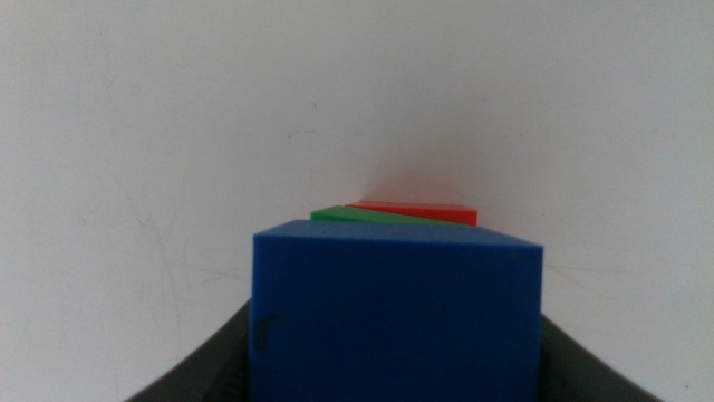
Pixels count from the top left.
Range to pixel x=534, y=131? I need it in cm. Round it.
23
Range to the blue cube seen at x=397, y=307? I need it in cm. Round it.
10
Range to pixel x=35, y=169? I need it in cm. Round it.
25
Range to pixel x=190, y=191? I need it in cm. Round it.
24
Range to pixel x=262, y=252? I need it in cm. Round it.
10
Range to pixel x=74, y=66? I need it in cm. Round it.
25
In the actual world, the blue cube seen at x=397, y=307 is how far from pixel x=710, y=180? I need it in cm. Round it.
20
